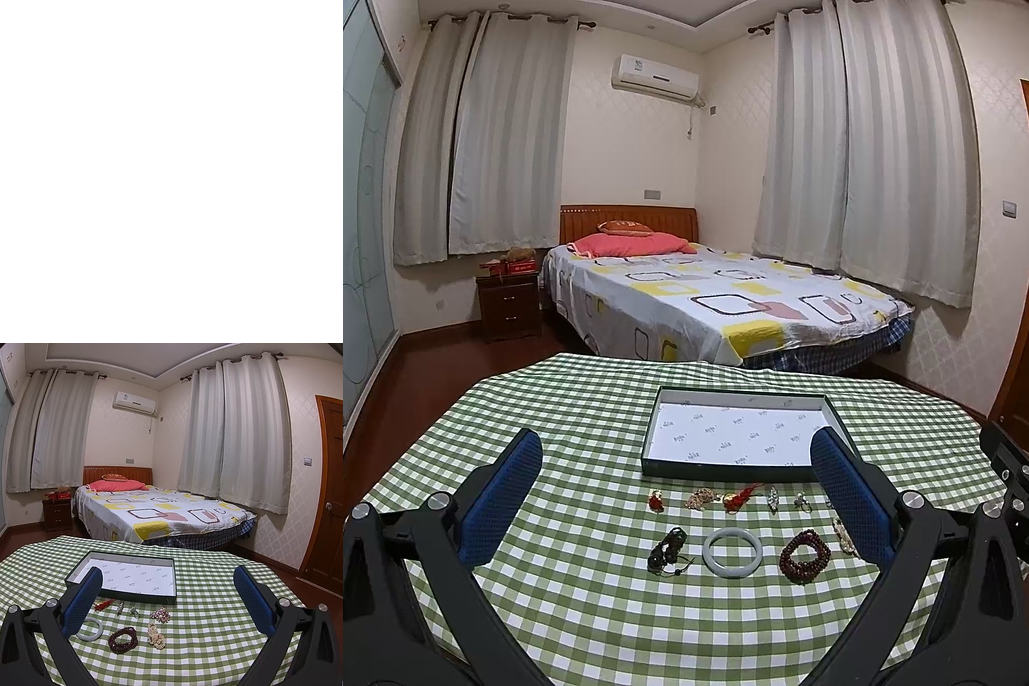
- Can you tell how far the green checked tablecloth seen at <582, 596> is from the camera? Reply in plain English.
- The camera is 0.8 ft from the green checked tablecloth seen at <582, 596>.
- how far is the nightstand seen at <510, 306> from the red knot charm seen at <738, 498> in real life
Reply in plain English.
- 7.2 ft
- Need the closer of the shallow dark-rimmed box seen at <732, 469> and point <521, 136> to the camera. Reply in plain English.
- That would be the shallow dark-rimmed box seen at <732, 469>.
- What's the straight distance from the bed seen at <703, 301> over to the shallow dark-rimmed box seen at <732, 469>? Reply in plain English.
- About 2.4 ft.
